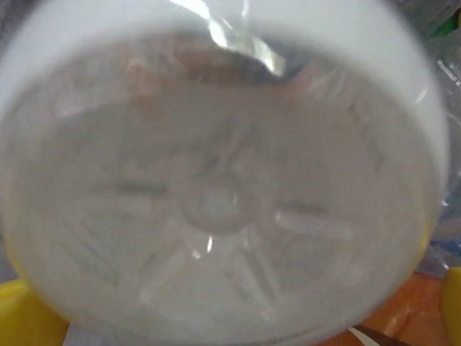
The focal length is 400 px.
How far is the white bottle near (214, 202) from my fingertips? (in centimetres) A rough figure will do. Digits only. 4
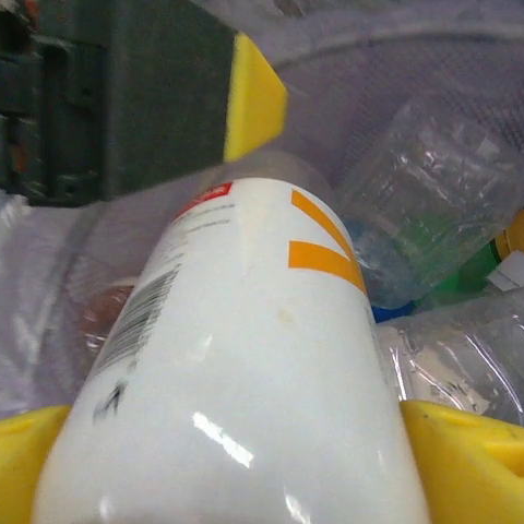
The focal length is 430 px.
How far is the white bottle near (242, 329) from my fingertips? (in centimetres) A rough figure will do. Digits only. 3
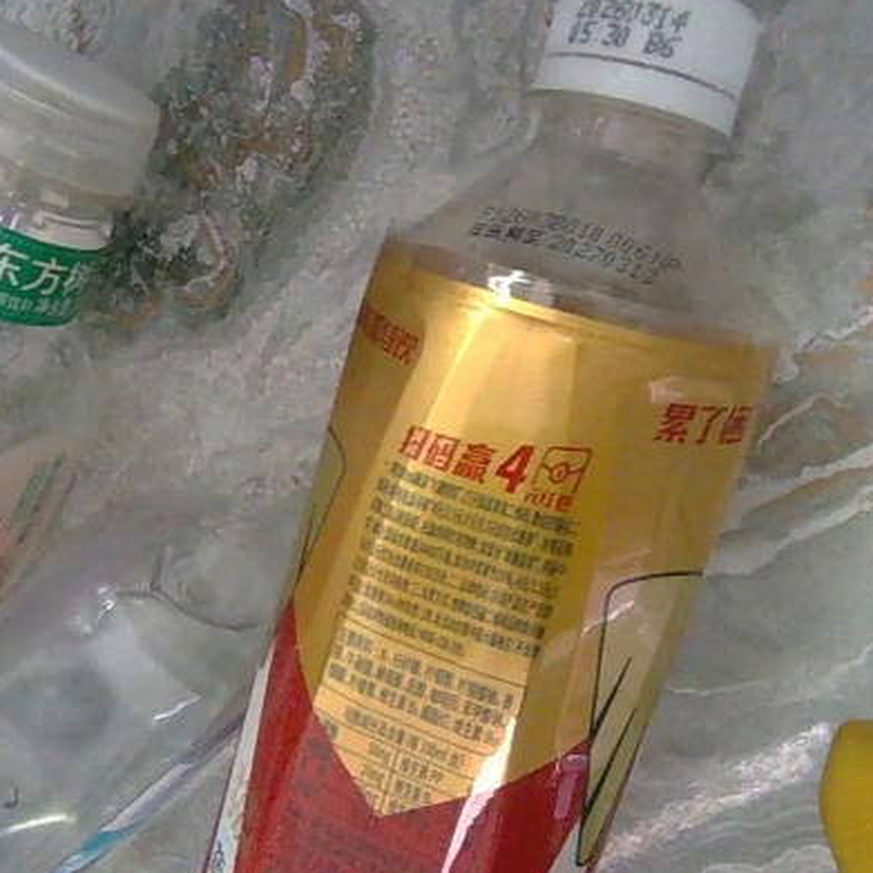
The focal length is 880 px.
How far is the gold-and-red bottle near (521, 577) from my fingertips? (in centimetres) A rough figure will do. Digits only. 4
